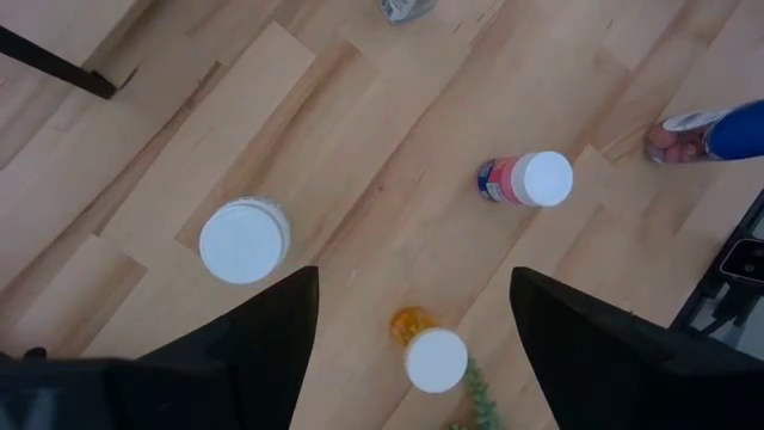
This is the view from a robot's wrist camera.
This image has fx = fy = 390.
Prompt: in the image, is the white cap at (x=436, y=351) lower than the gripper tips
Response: yes

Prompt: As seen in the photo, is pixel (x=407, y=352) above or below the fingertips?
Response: below

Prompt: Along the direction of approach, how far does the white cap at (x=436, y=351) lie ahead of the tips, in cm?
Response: 12.9

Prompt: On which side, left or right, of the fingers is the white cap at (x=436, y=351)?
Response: right

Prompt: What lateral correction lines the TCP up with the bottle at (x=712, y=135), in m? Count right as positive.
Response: 0.252

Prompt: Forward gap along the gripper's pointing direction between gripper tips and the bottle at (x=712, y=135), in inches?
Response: 8.5

